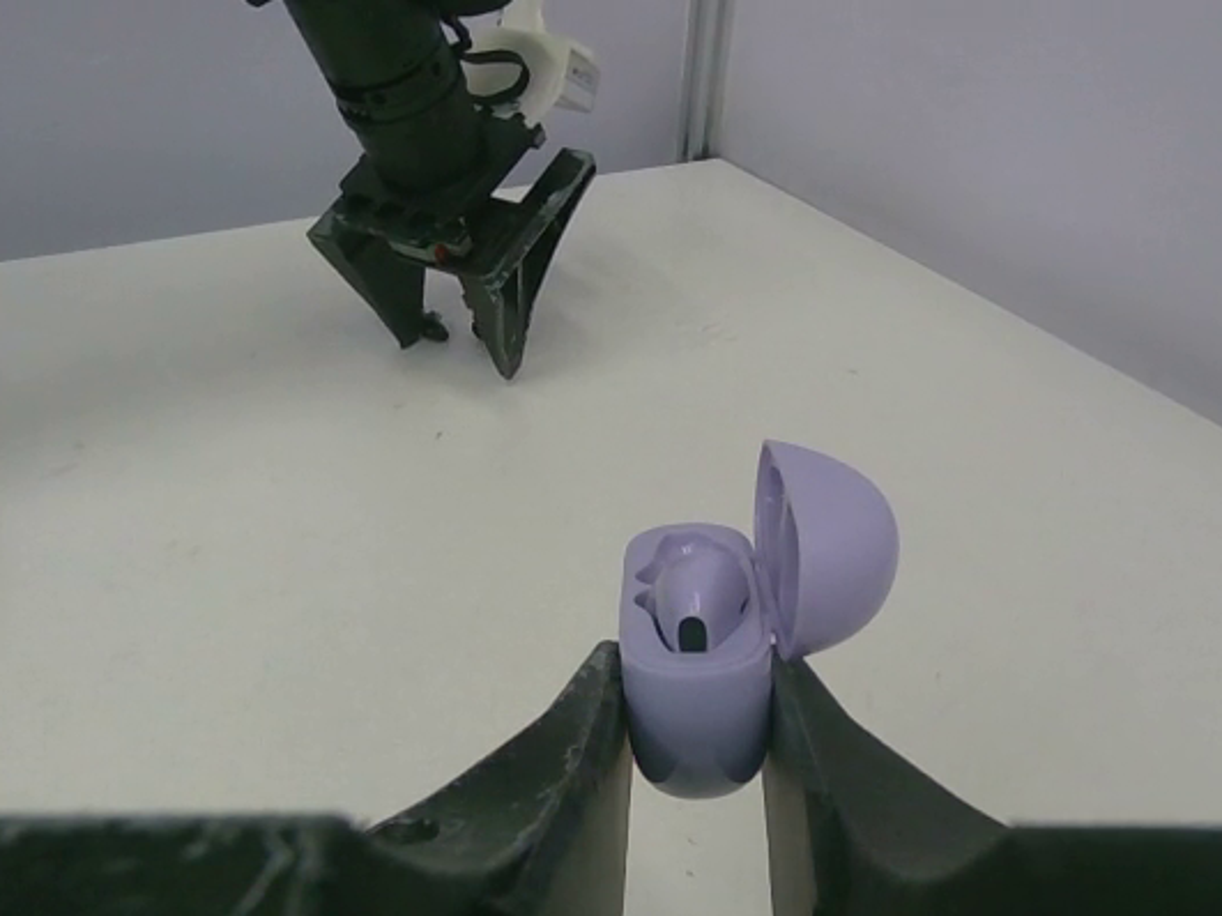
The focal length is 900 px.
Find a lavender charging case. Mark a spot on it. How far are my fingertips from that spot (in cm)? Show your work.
Where the fingertips would meet: at (701, 664), depth ≈ 14.9 cm
Lavender charging case: at (714, 599), depth ≈ 12.2 cm
Forward = object depth - fingertip depth = 12.2 - 14.9 = -2.7 cm
Right of the fingertips ≈ 0.2 cm
Down from the fingertips ≈ -1.2 cm
Distance = √(forward² + right² + down²) = √((-2.7)² + 0.2² + (-1.2)²) = 3.0 cm
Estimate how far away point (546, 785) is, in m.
0.088
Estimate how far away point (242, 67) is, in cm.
62.7
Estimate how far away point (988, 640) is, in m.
0.396
